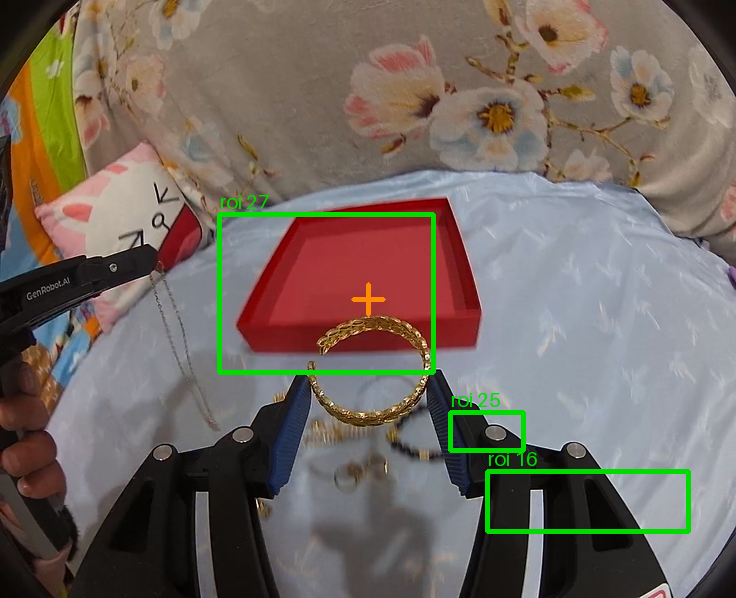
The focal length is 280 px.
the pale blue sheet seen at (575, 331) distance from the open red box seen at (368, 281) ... 0.256 m
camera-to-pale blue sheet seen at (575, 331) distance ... 0.245 m
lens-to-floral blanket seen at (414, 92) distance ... 0.365 m
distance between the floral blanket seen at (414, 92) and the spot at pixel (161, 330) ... 0.566 m
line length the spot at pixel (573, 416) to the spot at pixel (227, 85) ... 0.693 m
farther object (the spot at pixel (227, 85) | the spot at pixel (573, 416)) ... The spot at pixel (227, 85)
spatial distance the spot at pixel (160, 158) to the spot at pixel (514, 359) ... 0.854 m
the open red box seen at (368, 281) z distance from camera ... 0.361 m
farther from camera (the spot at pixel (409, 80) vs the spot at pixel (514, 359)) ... The spot at pixel (409, 80)
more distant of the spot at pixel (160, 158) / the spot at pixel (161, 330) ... The spot at pixel (160, 158)
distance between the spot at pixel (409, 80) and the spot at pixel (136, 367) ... 0.620 m
